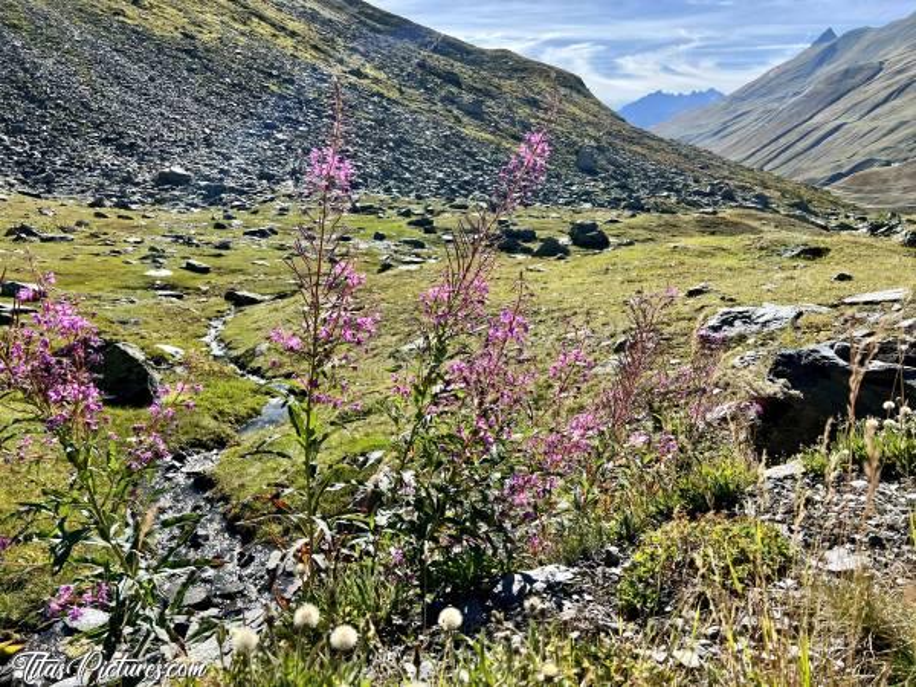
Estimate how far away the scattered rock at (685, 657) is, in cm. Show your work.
Opposite edges: (672, 652), (702, 664)
Physical size: about 20.8 cm
Size in pixels = sqrt((702 - 672)^2 + (664 - 652)^2) = 32 px
Focal length: about 710 px
Depth = focal length * physical size / size in pixels = 710 * 20.8 / 32 = 461.5 cm
